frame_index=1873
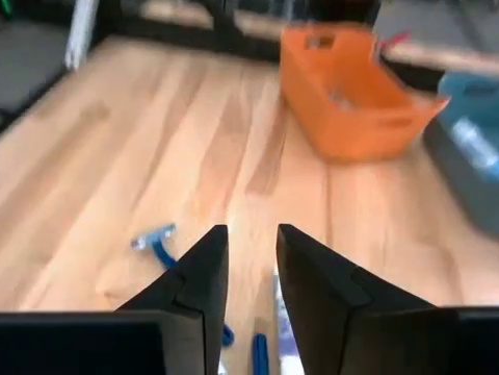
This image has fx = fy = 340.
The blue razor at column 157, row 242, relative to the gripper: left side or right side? left
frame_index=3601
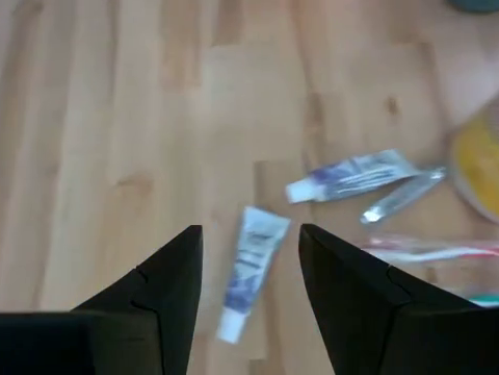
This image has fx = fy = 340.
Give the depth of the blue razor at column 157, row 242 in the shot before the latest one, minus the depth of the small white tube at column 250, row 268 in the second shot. 3.9 cm
